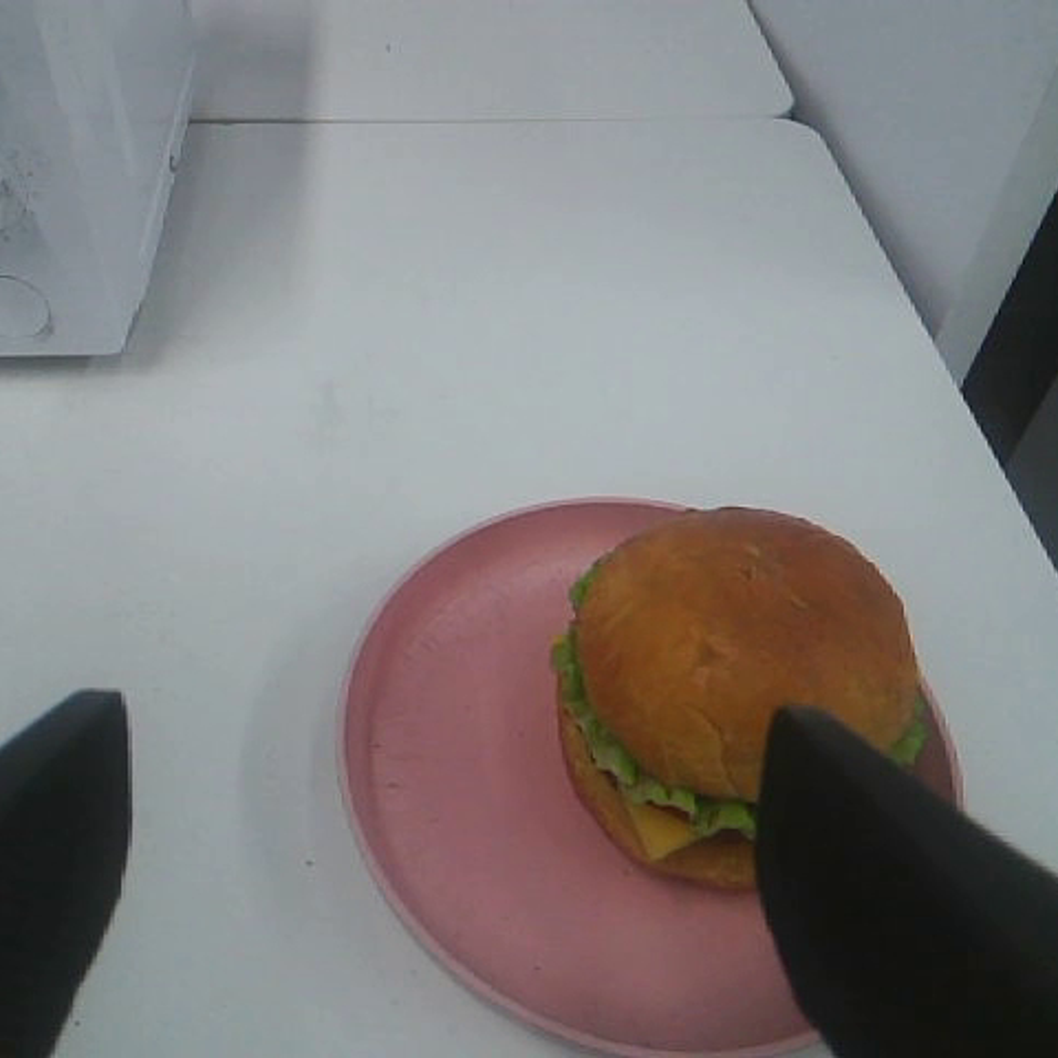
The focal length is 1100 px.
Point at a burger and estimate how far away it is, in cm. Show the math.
Position in the image: (728, 616)
Edges: (580, 796), (874, 568)
Apparent size = √((874 − 580)² + (796 − 568)²) = 372 px
Actual size ≈ 11.8 cm
Distance = focal length × actual size ÷ apparent size = 1100 × 11.8 ÷ 372 = 34.9 cm
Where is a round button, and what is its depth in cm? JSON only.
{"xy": [7, 307], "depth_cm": 49.7}
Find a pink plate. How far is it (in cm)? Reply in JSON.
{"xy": [624, 959], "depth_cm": 34.3}
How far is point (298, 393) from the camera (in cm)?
52.7
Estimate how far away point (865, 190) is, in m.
0.67
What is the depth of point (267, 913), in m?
0.36
